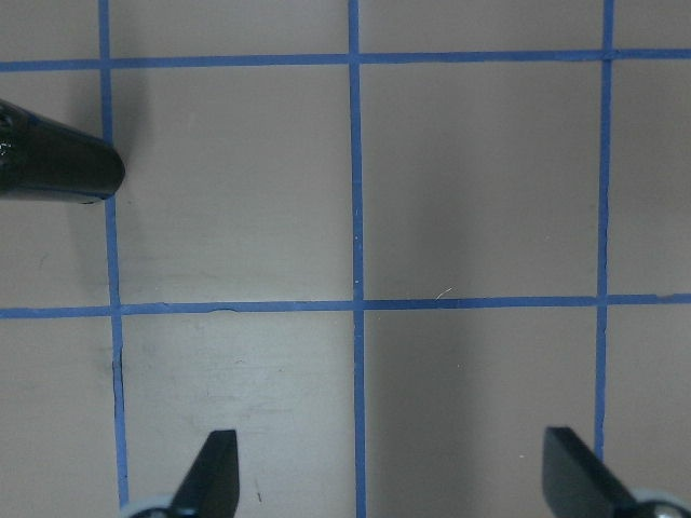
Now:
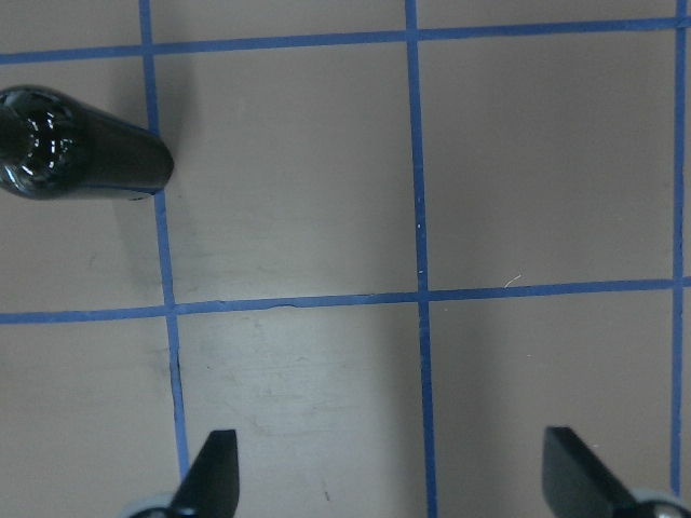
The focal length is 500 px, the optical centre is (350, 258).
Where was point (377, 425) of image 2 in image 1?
[311, 429]
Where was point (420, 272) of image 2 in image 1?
[356, 282]
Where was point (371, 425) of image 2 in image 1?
[305, 429]
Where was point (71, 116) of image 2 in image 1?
[11, 123]
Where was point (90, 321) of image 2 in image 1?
[38, 318]
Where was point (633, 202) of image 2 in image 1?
[559, 222]
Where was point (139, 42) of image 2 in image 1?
[98, 57]
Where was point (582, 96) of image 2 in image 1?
[512, 121]
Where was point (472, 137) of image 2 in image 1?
[408, 156]
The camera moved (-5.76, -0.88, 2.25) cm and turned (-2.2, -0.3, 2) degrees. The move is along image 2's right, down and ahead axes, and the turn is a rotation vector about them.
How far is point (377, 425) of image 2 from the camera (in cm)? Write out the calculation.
In image 1: (311, 429)
Lens distortion: small
Corrected for the turn = (311, 429) rotated by (2.2, 0.3, -2) degrees = (320, 409)
Parallax in x = 320 - 377 = -57 px
Pixels from centre = 320 - 350 = -30 px
Depth = (focal length * move right - pixels from centre * move ahead) / parallax = (500 * (-5.76) - (-30) * 2.25) / (-57) = (-2880 - (-67.5)) / (-57) = -2812.5 / (-57) = 49.3 cm
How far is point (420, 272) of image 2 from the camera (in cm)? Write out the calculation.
In image 1: (356, 282)
Lens distortion: small
Corrected for the turn = (356, 282) rotated by (2.2, 0.3, -2) degrees = (359, 263)
Parallax in x = 359 - 420 = -61 px
Pixels from centre = 359 - 350 = 9 px
Depth = (focal length * move right - pixels from centre * move ahead) / parallax = (500 * (-5.76) - 9 * 2.25) / (-61) = (-2880 - 20.25) / (-61) = -2900.25 / (-61) = 47.5 cm
